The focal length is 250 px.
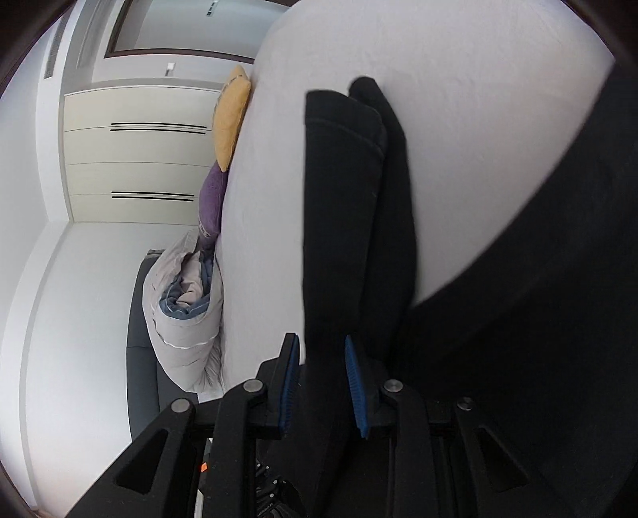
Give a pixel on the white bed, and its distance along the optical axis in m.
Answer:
[457,99], 0.094 m

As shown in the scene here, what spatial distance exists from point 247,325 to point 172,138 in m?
2.09

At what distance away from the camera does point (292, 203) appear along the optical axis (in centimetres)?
30.4

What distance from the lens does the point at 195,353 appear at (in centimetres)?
79.9

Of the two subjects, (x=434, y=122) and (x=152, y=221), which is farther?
(x=152, y=221)

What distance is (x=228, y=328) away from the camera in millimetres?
789

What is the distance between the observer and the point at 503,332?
81mm

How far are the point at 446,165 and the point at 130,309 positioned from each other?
7.127 feet

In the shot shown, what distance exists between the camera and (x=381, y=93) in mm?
139

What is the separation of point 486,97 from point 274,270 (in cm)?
33.5

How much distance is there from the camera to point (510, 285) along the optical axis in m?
0.08

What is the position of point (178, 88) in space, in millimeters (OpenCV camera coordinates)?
(-1177, -1558, 1316)

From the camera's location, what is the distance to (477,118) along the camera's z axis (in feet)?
0.28

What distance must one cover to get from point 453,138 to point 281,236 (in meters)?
0.27

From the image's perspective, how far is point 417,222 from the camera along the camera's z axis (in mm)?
131

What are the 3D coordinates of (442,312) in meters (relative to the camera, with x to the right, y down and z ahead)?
(0.061, 0.018, 0.111)

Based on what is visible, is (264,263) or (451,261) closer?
(451,261)
